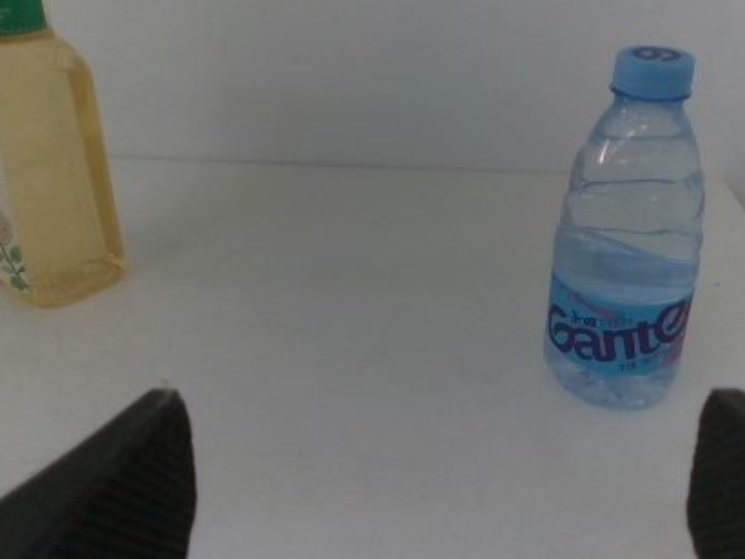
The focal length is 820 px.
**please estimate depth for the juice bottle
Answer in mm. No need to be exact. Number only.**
409

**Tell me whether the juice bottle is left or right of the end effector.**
left

